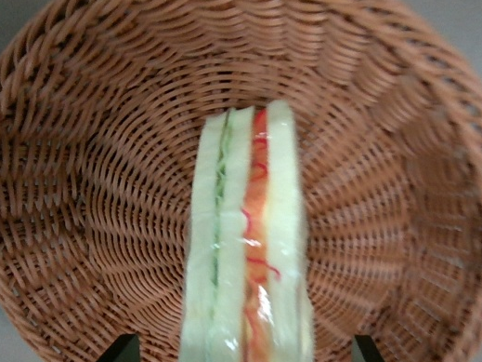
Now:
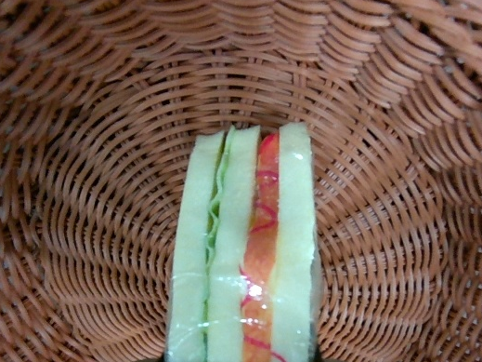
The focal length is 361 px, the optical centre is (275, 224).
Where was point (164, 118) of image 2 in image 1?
[173, 111]
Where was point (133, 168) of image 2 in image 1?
[152, 153]
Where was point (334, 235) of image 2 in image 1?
[314, 193]
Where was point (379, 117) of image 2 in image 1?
[339, 93]
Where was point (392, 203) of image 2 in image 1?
[359, 162]
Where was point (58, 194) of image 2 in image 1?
[96, 180]
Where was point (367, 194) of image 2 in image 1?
[337, 156]
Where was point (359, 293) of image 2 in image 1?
[342, 242]
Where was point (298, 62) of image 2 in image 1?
[271, 57]
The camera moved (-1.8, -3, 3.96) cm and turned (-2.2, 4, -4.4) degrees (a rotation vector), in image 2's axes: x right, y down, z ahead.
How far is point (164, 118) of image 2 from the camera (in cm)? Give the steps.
Same point in image 1: (173, 111)
Lens distortion: small
With the camera's turn undone = (173, 111) rotated by (2.2, -4, 4.4) degrees = (154, 84)
Parallax in y = 84 − 118 = -34 px
Pixels from centre = 84 − 224 = -140 px
Depth = (focal length × move down − pixels from centre × move ahead) ÷ parallax = (361 × (-3) − (-140) × 3.96) ÷ (-34) = (-1083 − (-554.4)) ÷ (-34) = -528.6 ÷ (-34) = 15.5 cm
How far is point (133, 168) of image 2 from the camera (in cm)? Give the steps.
Same point in image 1: (152, 153)
Lens distortion: small
With the camera's turn undone = (152, 153) rotated by (2.2, -4, 4.4) degrees = (129, 126)
Parallax in y = 126 − 168 = -42 px
Pixels from centre = 126 − 224 = -98 px
Depth = (focal length × move down − pixels from centre × move ahead) ÷ parallax = (361 × (-3) − (-98) × 3.96) ÷ (-42) = (-1083 − (-388.08)) ÷ (-42) = -694.92 ÷ (-42) = 16.5 cm
